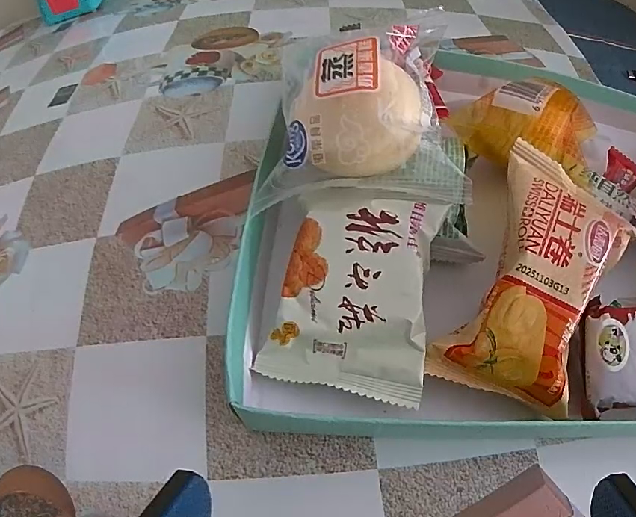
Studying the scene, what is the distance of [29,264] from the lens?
22.2cm

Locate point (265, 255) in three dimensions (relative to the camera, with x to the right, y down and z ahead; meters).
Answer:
(-0.023, -0.002, 0.205)

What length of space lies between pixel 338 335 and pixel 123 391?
0.319 feet

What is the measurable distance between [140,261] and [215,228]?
41mm

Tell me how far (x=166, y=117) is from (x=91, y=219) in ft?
0.284

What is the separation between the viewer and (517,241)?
0.158 meters

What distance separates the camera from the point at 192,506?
0.086 metres

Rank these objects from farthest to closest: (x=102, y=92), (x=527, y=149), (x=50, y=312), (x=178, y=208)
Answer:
(x=102, y=92) > (x=178, y=208) > (x=50, y=312) > (x=527, y=149)

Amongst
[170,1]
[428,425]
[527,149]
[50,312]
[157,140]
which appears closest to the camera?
[428,425]

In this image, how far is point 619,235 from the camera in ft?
0.496

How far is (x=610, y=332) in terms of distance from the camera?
0.505 feet

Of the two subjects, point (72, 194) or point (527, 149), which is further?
point (72, 194)

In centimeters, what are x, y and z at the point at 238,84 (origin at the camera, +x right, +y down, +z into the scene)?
(-5.7, -12.1, 29.9)

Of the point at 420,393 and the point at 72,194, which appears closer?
the point at 420,393

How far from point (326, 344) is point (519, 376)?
0.074 meters

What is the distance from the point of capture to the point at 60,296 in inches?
8.26

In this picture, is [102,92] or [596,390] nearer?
[596,390]

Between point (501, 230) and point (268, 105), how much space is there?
0.164 m

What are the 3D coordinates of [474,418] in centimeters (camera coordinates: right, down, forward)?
(6.2, 6.3, 16.8)

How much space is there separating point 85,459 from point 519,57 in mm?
393

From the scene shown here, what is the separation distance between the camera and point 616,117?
273 millimetres

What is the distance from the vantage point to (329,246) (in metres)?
0.177

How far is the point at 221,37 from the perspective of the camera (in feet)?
1.117
